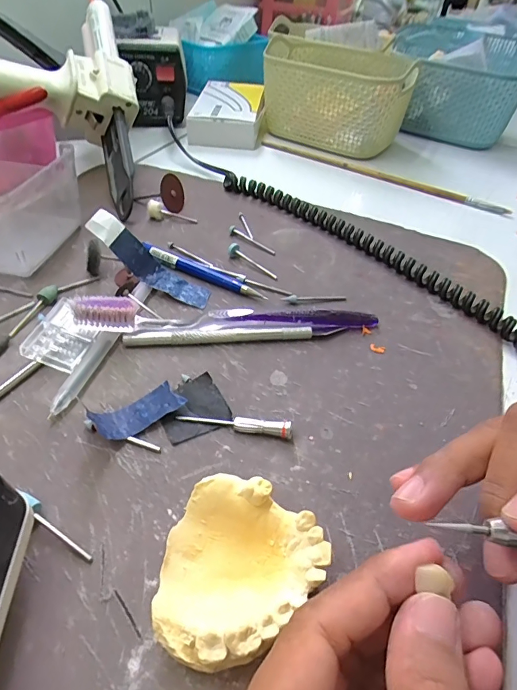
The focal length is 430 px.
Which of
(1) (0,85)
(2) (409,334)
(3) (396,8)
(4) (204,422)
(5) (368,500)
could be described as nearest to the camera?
(5) (368,500)

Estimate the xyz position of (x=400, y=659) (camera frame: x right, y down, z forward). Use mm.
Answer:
(37, 81, 110)

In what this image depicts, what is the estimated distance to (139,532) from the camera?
18.2 centimetres

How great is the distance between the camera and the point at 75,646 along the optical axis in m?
0.153

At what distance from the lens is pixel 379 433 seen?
0.225m

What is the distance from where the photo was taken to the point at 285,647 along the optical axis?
111 mm

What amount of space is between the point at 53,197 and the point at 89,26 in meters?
0.245

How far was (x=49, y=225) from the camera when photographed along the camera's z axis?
0.999 ft

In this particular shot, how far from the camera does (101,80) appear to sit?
0.368 m

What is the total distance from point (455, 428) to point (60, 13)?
2.080 ft

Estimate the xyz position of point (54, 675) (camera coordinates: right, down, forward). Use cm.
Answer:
(-7.0, 11.4, 14.7)

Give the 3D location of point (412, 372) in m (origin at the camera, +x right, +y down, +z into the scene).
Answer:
(0.093, 0.016, 0.257)

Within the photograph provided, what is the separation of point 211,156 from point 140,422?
380 millimetres

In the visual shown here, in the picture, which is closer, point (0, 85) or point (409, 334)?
point (409, 334)

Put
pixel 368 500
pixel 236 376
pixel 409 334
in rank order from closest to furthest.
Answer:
1. pixel 368 500
2. pixel 236 376
3. pixel 409 334

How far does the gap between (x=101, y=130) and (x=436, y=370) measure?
35.7 centimetres

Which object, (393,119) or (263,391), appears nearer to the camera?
(263,391)

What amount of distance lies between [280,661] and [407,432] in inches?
5.60

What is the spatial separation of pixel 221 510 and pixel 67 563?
6.5 centimetres

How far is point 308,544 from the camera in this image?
165 millimetres

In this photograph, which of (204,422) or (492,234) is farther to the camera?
(492,234)

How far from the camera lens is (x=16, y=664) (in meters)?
0.148

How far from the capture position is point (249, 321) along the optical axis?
0.871ft
